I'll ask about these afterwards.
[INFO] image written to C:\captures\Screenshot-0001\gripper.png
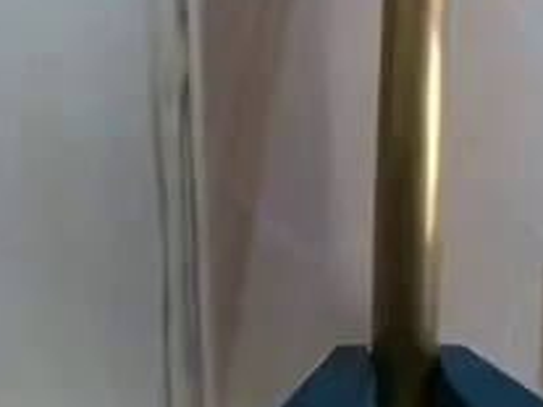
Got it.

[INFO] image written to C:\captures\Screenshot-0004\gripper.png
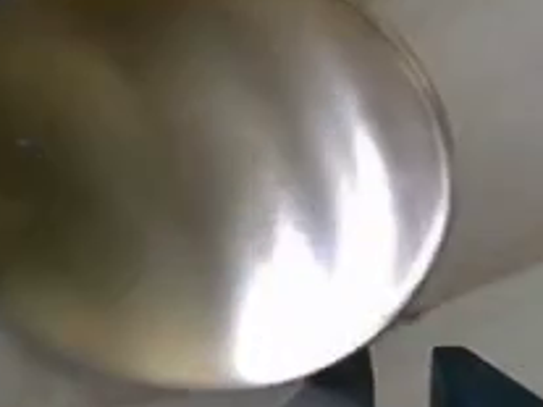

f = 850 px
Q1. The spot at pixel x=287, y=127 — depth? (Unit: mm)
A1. ~100 mm

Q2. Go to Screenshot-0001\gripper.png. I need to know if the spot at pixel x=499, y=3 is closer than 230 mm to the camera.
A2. Yes

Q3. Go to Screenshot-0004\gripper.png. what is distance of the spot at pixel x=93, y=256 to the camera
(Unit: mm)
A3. ~101 mm

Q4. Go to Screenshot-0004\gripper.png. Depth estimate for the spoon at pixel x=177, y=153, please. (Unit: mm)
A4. ~99 mm

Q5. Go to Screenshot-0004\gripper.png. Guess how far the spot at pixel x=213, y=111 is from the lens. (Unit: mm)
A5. ~98 mm

